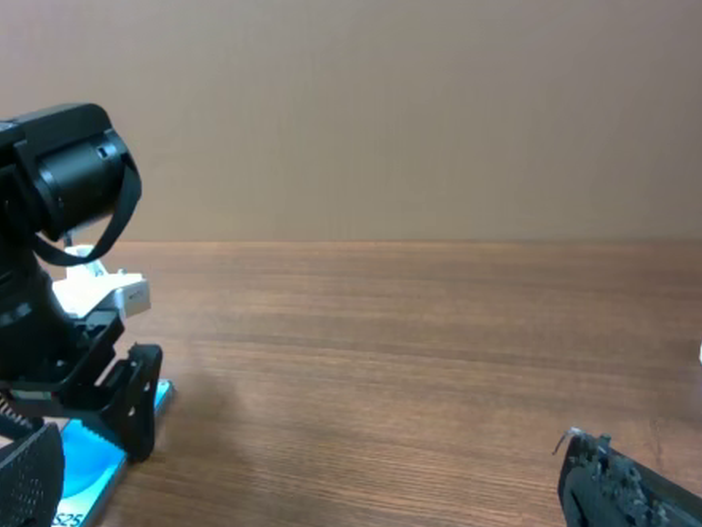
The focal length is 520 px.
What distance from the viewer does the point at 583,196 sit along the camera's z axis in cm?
58.1

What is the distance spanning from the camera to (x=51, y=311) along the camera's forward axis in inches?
11.46

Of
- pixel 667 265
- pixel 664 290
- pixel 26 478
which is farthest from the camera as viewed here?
pixel 667 265

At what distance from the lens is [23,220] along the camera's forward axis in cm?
26.8

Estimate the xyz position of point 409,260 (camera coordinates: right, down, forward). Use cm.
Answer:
(6.6, -0.3, 60.0)

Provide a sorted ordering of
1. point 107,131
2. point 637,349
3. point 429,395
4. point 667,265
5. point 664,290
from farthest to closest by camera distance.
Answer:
point 667,265
point 664,290
point 637,349
point 429,395
point 107,131

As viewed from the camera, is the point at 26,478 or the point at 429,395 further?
the point at 429,395

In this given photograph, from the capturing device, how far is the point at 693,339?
16.64 inches

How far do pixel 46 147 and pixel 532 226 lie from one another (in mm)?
504

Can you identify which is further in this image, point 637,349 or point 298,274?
point 298,274

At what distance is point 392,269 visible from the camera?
22.97 inches

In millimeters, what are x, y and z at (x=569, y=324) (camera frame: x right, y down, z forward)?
(187, 52, 458)

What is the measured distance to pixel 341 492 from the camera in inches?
12.35

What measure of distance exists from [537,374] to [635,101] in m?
0.310

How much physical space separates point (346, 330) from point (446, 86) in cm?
28.5

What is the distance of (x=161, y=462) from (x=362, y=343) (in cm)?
19.3

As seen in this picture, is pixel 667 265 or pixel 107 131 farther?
pixel 667 265

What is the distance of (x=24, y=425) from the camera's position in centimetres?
31.1

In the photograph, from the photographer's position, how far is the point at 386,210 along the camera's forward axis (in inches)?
25.23

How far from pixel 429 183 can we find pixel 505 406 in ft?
1.019

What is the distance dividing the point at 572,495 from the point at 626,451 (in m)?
0.277

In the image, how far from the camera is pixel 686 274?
1.690 ft

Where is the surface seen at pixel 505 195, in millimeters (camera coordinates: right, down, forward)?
(173, -77, 599)
